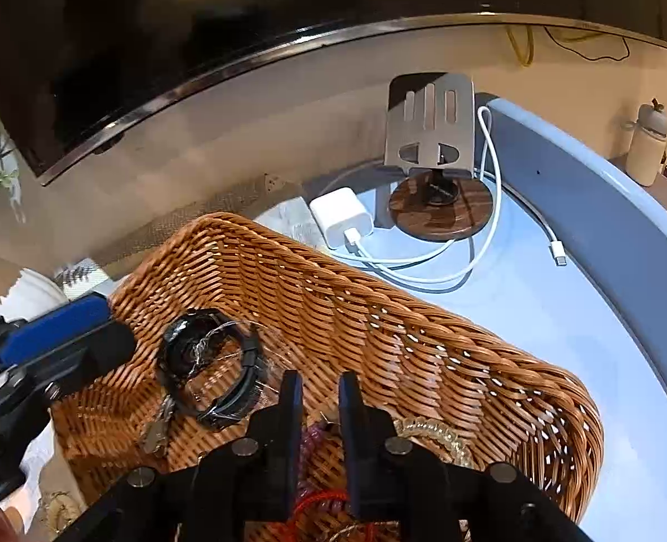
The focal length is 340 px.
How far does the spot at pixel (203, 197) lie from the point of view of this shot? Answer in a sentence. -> Relative to the camera, the spot at pixel (203, 197) sits at a depth of 343mm.
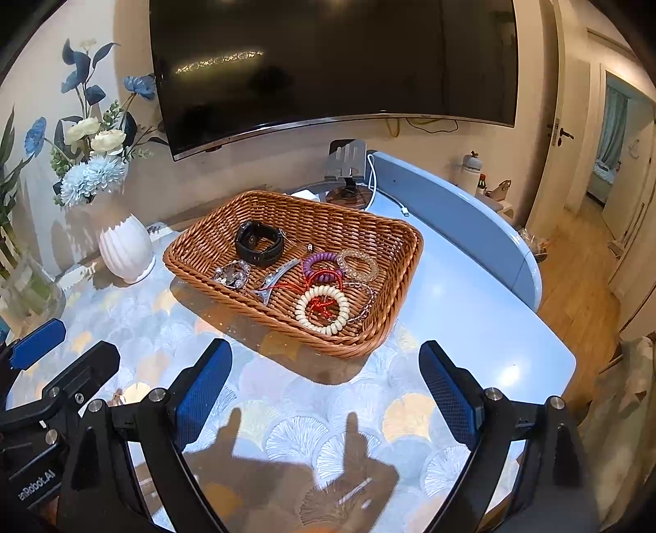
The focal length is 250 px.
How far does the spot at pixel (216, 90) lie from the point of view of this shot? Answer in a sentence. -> Relative to the camera, the spot at pixel (216, 90) sits at a depth of 258mm.
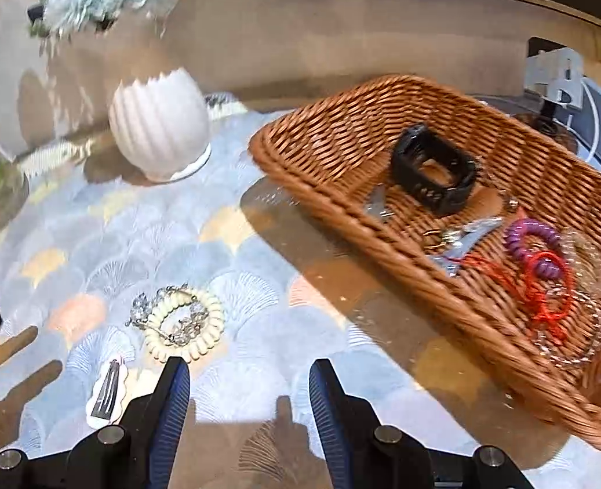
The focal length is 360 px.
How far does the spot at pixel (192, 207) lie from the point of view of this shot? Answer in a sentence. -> Relative to the camera, the spot at pixel (192, 207) sits at a depth of 300mm.
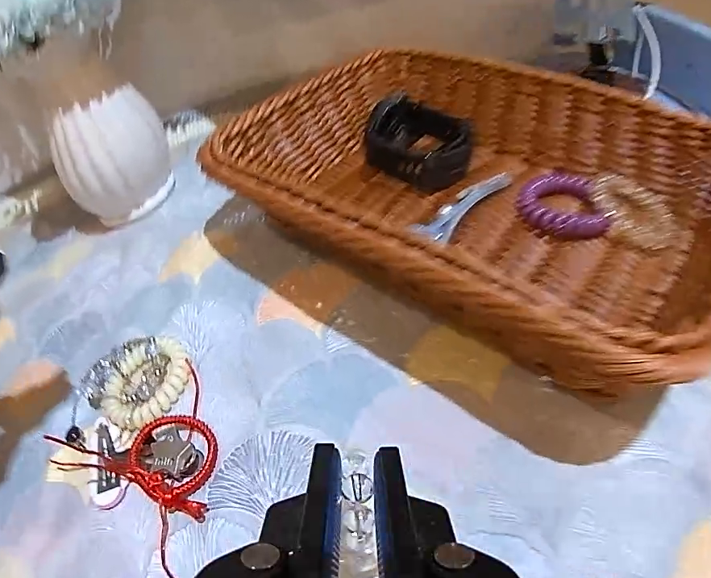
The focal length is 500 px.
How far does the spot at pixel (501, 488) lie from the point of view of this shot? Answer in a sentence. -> Relative to the camera, the spot at pixel (501, 488) sits at a depth of 171mm.
